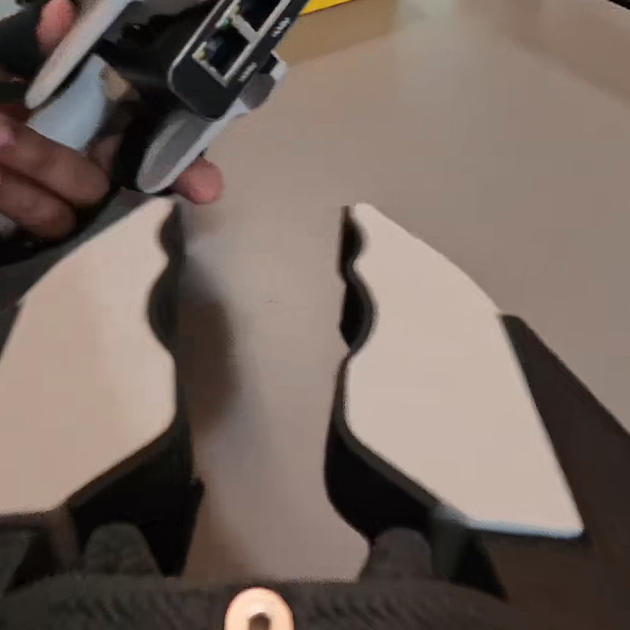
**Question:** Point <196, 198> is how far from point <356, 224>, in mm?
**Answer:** about 116 mm

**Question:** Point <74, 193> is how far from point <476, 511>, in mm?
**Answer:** about 193 mm

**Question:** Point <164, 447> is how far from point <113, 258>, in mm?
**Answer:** about 44 mm

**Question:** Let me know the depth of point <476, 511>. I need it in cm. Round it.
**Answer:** about 7 cm

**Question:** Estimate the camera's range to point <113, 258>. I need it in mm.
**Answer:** about 102 mm

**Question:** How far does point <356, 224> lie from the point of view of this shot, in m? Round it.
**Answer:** about 0.12 m

